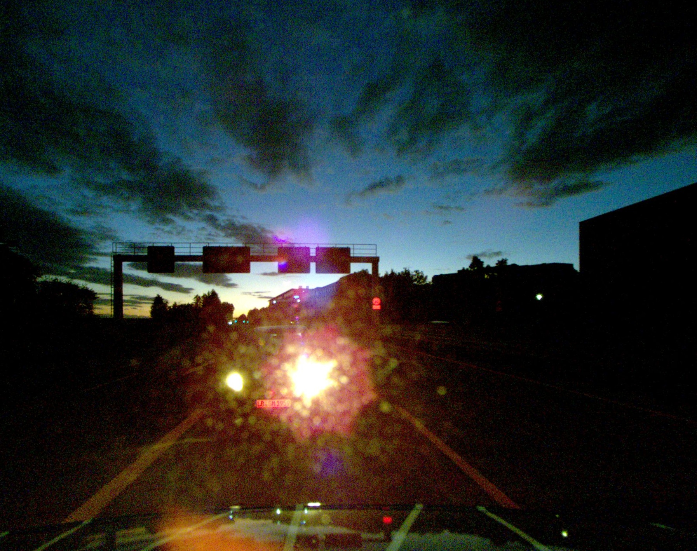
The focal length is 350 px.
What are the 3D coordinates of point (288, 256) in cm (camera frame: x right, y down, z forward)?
(-495, -159, 2951)

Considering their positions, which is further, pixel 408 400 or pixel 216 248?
pixel 216 248

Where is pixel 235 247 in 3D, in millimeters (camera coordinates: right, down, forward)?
(-9547, -2445, 29704)

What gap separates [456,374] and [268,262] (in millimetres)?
22263

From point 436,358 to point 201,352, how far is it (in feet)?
45.5

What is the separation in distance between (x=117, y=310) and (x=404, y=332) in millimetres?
22704

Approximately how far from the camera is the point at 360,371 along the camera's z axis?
11224 millimetres

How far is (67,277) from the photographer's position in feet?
77.1

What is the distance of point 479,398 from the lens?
7312 mm

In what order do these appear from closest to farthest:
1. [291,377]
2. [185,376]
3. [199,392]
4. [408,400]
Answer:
[291,377]
[408,400]
[199,392]
[185,376]

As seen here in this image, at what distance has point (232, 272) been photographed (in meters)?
29.4

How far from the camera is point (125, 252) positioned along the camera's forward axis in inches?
1072

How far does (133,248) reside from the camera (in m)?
27.4

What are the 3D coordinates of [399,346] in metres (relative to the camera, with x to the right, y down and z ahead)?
(2.88, 3.96, 19.96)

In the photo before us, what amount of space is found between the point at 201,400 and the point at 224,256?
75.0ft

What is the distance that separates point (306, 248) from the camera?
101 ft

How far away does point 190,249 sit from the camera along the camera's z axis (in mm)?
28217

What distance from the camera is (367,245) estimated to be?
30764mm

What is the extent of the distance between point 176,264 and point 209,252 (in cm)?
324

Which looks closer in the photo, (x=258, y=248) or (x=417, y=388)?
(x=417, y=388)

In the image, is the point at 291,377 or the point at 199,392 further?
the point at 199,392

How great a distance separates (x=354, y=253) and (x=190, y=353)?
15.7m

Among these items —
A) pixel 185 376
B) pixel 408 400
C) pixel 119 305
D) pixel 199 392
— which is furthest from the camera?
pixel 119 305
